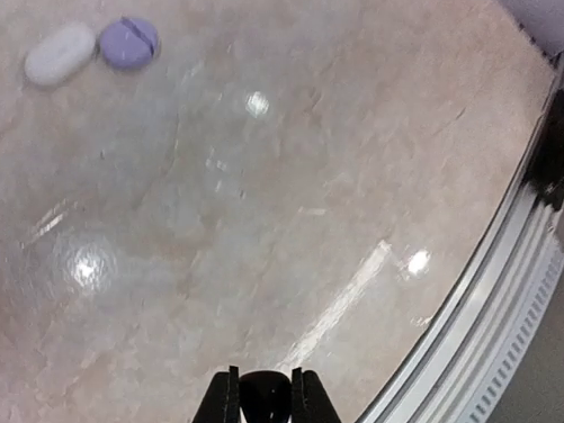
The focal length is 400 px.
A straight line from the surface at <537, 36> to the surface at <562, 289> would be 41 cm long.
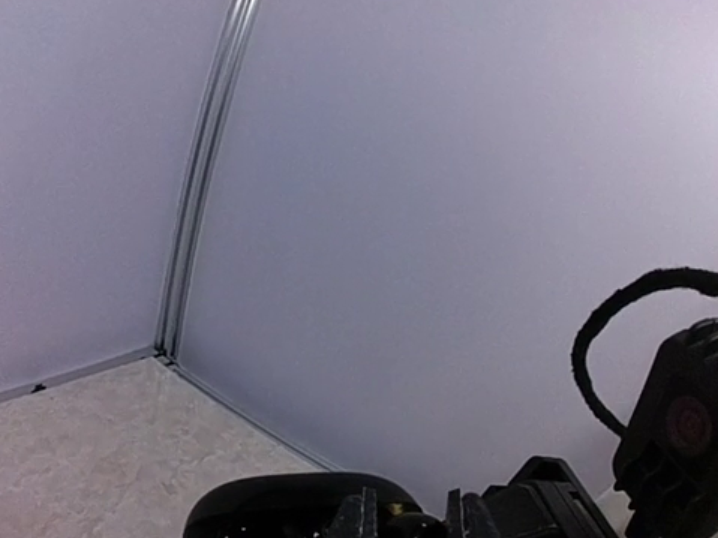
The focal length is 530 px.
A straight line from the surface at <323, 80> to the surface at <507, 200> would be 29 cm long.
